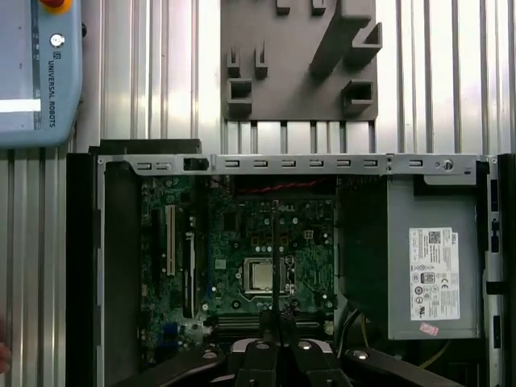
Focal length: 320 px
Give a pixel on the power supply, and its distance along the optical axis in cm. If something is missing from the image, reply 'unknown'.
Answer:
419,257, 26.8 centimetres
Find a teach pendant. Give the pixel, then the depth in cm. If something is missing from the image, reply 'unknown'.
Answer:
37,72, 38.1 centimetres
distance from camera to the processor socket, in cm? Digits only. If something is missing from the image, reply 'unknown'.
Answer:
40.0
